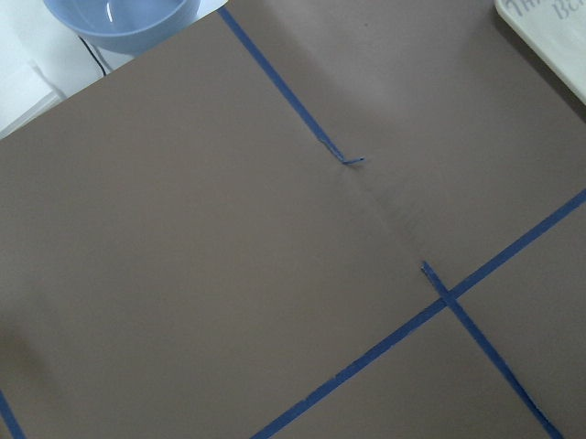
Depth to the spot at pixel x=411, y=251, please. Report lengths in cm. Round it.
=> approx. 42 cm
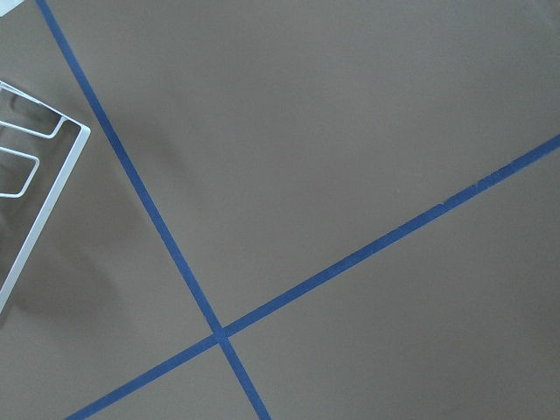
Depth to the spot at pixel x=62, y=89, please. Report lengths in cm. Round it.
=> approx. 41 cm
